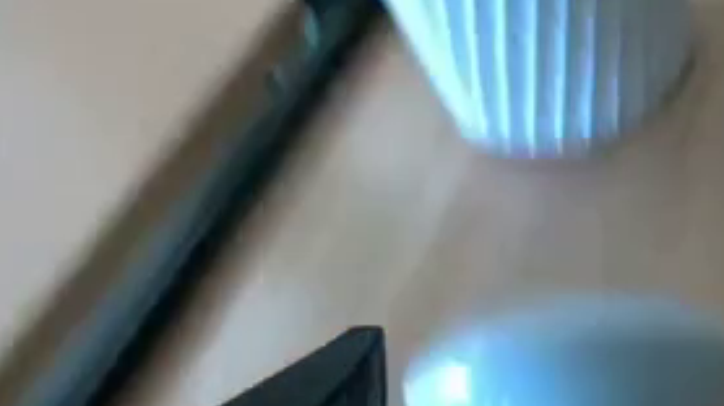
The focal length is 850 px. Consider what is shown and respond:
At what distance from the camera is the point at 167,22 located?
710 millimetres

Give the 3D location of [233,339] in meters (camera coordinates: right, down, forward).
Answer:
(-0.054, 0.060, 0.383)

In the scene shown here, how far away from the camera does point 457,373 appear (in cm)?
20.2

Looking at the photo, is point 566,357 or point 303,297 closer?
point 566,357

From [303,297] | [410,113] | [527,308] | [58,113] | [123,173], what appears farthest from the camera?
[58,113]

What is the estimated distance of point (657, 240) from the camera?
30.0 cm

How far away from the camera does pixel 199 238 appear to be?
1.407 ft

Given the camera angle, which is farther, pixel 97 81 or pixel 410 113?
pixel 97 81

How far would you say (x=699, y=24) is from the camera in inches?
14.44

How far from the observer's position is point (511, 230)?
0.341 m

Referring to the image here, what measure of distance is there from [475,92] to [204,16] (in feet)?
1.281

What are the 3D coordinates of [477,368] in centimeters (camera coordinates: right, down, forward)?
(2.8, 3.9, 19.9)

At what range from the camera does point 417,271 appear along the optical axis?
35.3 centimetres

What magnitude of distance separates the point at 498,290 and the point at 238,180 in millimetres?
174

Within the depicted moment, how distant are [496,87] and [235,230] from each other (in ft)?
0.536

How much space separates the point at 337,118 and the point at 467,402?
27.9 centimetres

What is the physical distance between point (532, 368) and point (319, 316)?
0.593 ft

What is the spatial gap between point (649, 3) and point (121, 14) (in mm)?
556

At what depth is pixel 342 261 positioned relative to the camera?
381 mm

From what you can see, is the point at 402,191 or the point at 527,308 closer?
the point at 527,308

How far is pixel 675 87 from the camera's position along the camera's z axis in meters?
0.343

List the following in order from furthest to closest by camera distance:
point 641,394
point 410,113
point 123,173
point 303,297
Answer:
point 123,173, point 410,113, point 303,297, point 641,394

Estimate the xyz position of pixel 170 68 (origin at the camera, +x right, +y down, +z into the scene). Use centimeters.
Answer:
(-13.5, -9.7, 65.0)
